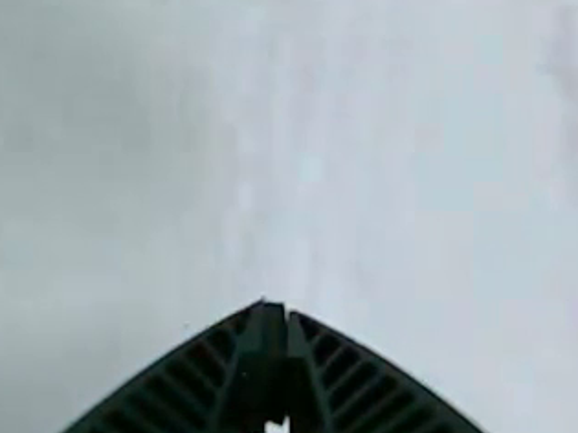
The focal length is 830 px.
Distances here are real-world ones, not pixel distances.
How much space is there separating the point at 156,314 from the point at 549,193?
85 millimetres

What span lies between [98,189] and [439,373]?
0.08 m

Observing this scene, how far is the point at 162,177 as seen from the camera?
0.17 m

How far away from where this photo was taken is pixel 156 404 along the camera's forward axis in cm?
10.6

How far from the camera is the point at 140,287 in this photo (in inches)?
6.93

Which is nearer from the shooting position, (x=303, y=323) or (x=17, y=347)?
(x=303, y=323)

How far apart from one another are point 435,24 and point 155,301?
81 millimetres

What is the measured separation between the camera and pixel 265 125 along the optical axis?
16.8 centimetres

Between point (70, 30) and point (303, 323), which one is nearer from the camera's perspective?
point (303, 323)

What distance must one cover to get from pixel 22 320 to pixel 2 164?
33 mm

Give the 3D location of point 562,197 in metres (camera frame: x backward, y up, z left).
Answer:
(-0.164, 0.004, -0.055)

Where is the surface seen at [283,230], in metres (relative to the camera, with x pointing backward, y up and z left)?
(-0.171, -0.003, 0.001)

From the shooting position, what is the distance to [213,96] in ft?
0.55

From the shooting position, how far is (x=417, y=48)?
163mm

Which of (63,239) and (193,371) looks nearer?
(193,371)

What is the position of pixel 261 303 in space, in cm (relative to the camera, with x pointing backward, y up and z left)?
(-13.0, -1.4, 0.4)

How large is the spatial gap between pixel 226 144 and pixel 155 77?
0.064 feet

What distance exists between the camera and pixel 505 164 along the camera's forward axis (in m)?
0.16

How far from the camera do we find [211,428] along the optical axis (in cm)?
10.3

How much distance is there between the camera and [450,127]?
0.16 meters

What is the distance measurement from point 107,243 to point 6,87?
0.124 ft
